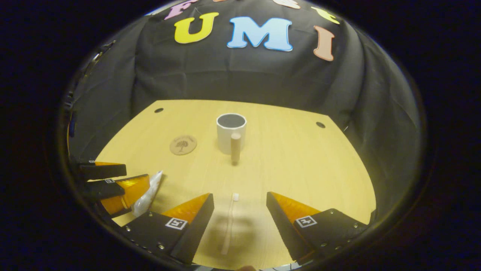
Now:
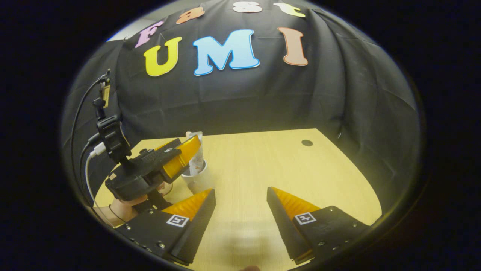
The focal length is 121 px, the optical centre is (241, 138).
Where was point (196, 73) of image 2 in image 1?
[229, 45]
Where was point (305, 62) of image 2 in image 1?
[331, 58]
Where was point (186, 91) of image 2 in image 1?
[216, 59]
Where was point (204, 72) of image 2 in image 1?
[237, 45]
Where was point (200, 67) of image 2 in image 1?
[234, 41]
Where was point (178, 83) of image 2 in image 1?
[209, 51]
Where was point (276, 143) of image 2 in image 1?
[296, 118]
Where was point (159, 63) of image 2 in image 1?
[190, 32]
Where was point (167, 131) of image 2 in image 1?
[187, 93]
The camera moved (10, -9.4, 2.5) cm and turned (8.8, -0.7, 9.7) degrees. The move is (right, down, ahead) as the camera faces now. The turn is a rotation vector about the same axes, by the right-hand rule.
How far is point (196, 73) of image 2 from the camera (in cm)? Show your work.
Match in image 1: (229, 45)
Lens distortion: too large to triangulate
Depth by eye ≈ 56.4 cm
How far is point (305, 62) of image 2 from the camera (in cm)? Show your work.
Match in image 1: (331, 58)
Lens distortion: too large to triangulate
Depth by eye ≈ 46.2 cm
